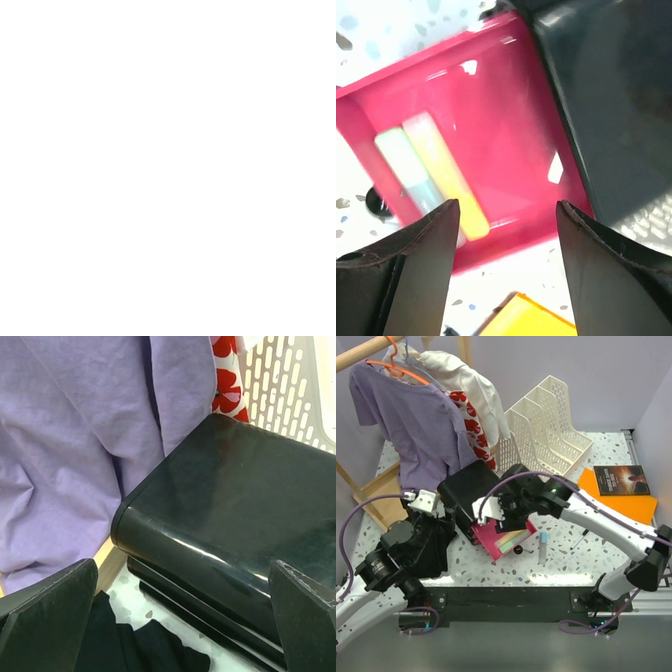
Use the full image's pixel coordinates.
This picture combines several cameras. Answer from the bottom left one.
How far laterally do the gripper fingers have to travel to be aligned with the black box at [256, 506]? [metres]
right 0.06
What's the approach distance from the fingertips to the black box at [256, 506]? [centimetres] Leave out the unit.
10
